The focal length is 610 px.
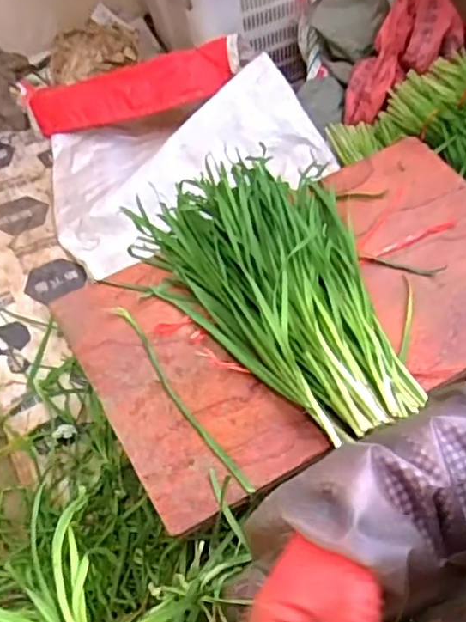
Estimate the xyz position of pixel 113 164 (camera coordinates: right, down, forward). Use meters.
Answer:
(-0.294, -0.351, 1.726)

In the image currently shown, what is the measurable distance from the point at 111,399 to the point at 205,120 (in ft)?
2.817

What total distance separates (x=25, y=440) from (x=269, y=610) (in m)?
0.969

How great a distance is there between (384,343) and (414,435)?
0.361 m

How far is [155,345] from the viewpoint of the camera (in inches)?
31.55

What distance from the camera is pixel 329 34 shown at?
1609 millimetres

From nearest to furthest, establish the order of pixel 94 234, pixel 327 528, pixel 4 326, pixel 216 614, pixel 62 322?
pixel 327 528 < pixel 216 614 < pixel 62 322 < pixel 4 326 < pixel 94 234

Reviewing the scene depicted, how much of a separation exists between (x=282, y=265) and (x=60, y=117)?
1.157 meters

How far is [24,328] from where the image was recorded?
1338 millimetres

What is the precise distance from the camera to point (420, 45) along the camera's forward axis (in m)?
1.596

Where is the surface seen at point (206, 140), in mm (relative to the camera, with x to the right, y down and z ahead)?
(-48, -352, 1456)

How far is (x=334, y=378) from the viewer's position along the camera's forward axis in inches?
26.54

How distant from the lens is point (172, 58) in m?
1.602

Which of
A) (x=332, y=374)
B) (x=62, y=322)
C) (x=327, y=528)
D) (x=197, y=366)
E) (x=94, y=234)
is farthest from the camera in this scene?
(x=94, y=234)

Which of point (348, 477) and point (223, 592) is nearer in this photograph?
point (348, 477)

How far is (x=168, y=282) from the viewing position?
2.860 feet

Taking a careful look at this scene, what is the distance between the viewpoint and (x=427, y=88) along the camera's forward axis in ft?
4.916

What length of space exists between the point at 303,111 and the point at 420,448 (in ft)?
4.096

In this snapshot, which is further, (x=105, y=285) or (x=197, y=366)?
(x=105, y=285)

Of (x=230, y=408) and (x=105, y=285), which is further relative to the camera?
(x=105, y=285)

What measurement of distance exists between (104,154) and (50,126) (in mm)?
150

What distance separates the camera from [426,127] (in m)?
1.401

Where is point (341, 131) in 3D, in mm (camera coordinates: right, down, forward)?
(252, -389, 1472)
